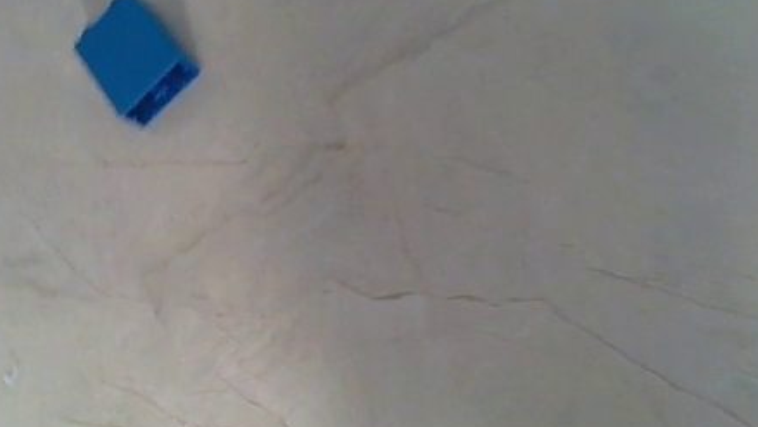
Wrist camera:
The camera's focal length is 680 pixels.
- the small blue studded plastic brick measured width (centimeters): 4.0
